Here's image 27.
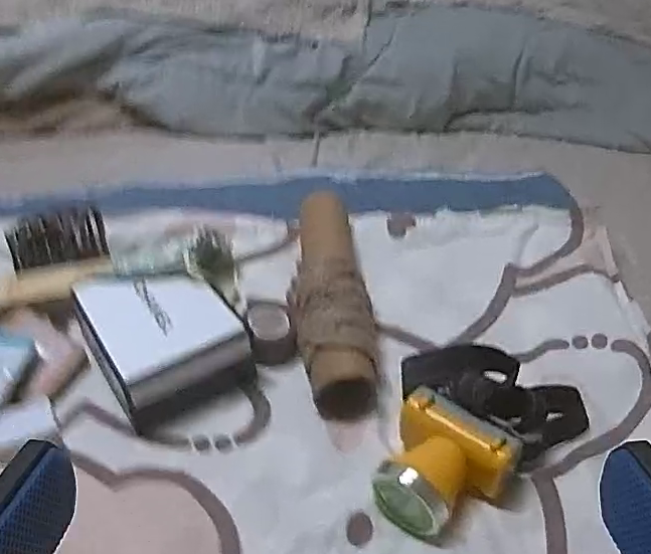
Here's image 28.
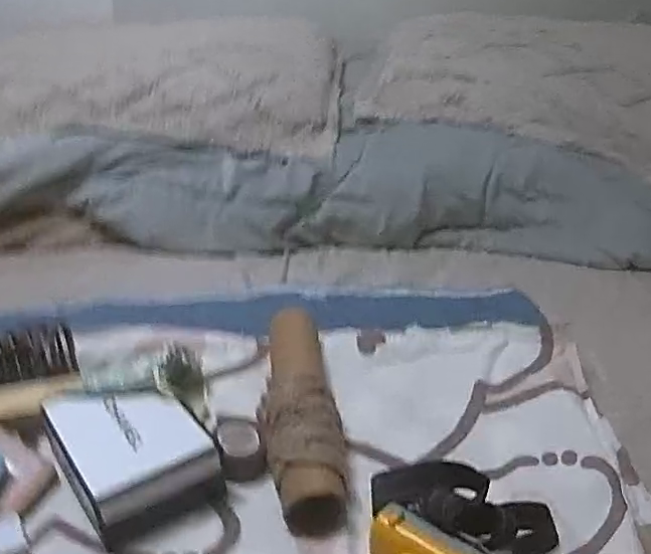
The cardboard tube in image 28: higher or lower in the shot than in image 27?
lower
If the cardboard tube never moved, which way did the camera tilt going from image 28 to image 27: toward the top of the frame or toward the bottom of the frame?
toward the bottom of the frame
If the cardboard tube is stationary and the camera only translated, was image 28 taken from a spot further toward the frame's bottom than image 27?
no
